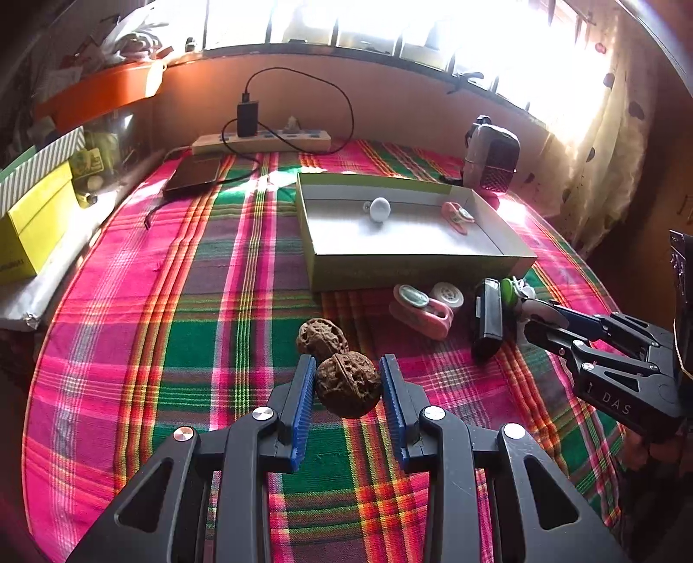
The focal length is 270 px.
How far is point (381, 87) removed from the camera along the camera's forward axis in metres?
0.453

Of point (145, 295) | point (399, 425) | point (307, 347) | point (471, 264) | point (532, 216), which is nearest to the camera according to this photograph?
point (399, 425)

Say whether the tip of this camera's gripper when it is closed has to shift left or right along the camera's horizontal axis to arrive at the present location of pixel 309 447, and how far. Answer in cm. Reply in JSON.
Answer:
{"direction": "left", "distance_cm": 2.0}

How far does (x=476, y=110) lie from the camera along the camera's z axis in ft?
1.638

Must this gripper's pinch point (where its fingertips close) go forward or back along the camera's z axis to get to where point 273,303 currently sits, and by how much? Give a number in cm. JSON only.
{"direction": "forward", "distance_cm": 5.9}

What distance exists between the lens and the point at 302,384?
0.311 feet

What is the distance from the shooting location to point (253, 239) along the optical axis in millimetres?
235

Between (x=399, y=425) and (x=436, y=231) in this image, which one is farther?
(x=436, y=231)

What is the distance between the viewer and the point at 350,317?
0.192 metres

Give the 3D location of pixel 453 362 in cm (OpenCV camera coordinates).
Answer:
(7.6, 4.9, 17.6)

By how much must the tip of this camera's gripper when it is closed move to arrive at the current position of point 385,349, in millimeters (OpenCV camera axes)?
(26, 3, 47)

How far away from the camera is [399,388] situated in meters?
0.092

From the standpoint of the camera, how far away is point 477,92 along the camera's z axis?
0.461 metres

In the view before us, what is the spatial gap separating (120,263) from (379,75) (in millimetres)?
582

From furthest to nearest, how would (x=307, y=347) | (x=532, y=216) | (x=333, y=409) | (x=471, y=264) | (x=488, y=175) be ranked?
(x=532, y=216) > (x=488, y=175) > (x=471, y=264) > (x=307, y=347) > (x=333, y=409)

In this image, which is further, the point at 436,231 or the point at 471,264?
the point at 436,231

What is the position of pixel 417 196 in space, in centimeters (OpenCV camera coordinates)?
(9.2, -12.6, 32.1)

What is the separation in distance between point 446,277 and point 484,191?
29.8cm

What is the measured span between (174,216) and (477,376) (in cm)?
33.3

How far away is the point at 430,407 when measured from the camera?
0.079 m

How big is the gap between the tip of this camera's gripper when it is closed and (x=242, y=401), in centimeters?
6.6

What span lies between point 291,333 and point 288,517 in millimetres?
116

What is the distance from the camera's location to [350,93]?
0.459m

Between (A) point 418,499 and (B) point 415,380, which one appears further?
(B) point 415,380

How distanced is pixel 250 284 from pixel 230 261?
0.035 meters

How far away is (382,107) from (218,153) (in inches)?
14.49

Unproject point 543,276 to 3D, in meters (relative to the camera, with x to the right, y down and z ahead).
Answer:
(0.258, -0.023, 0.279)
